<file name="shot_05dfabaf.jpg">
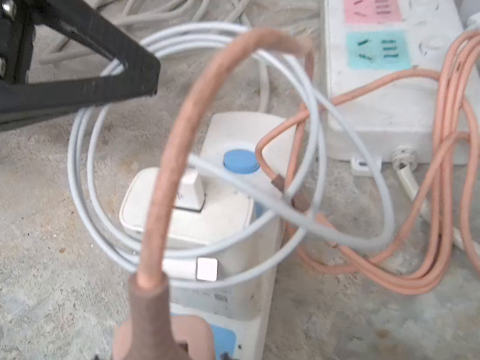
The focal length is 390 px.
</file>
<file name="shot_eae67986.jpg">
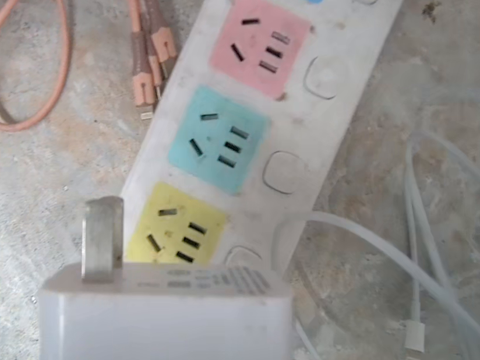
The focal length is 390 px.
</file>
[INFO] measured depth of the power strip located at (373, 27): 18.0 cm
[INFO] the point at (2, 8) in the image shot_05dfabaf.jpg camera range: 12.8 cm
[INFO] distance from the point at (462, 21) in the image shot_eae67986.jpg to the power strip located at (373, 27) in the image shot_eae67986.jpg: 7.1 cm
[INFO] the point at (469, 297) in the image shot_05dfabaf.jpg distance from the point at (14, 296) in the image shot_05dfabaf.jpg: 23.6 cm
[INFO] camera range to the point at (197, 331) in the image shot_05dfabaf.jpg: 8.6 cm
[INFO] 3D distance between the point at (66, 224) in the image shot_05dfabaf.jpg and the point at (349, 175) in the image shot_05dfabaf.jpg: 17.7 cm
